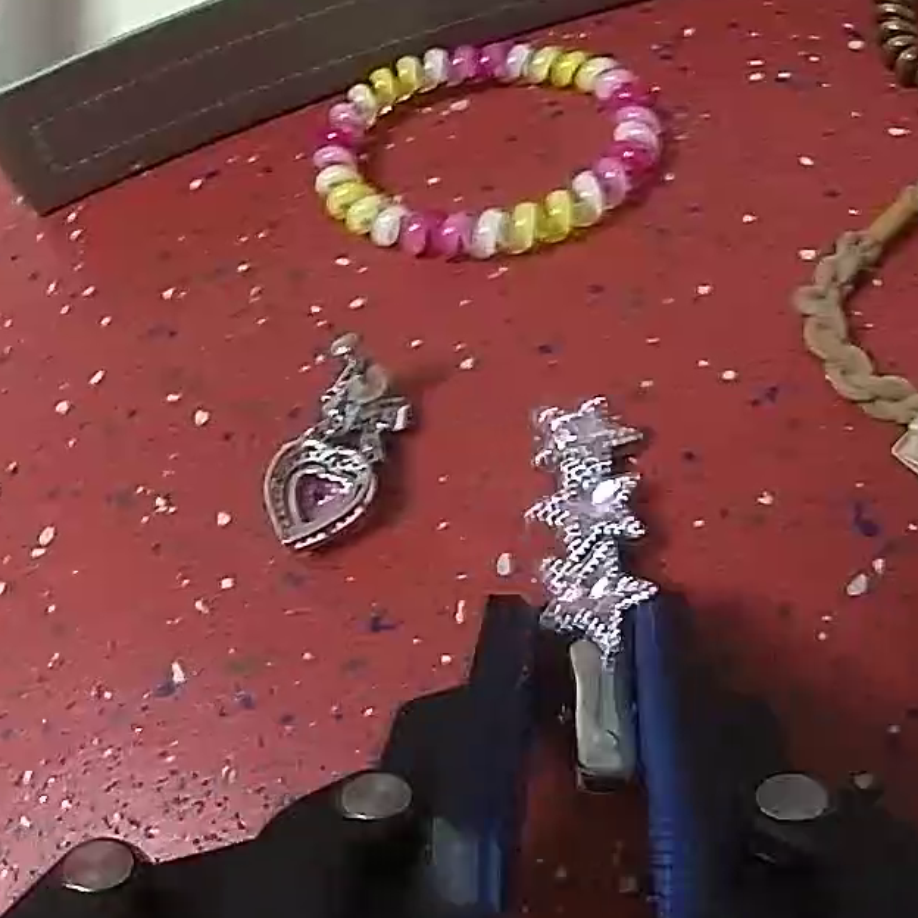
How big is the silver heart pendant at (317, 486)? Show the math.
Actual size ≈ 1.8 cm
Opposite edges: (266, 515), (365, 460)
Apparent size = √((365 − 266)² + (515 − 460)²) = 113 px
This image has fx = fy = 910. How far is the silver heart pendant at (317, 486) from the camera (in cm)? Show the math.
Depth = focal length × actual size / apparent size = 910 × 1.8 / 113 = 14.5 cm
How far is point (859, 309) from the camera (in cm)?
16.2
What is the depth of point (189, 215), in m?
0.18
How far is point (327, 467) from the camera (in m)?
0.14
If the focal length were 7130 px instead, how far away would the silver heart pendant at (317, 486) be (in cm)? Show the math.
Depth = focal length × actual size / apparent size = 7130 × 1.8 / 113 = 113.6 cm
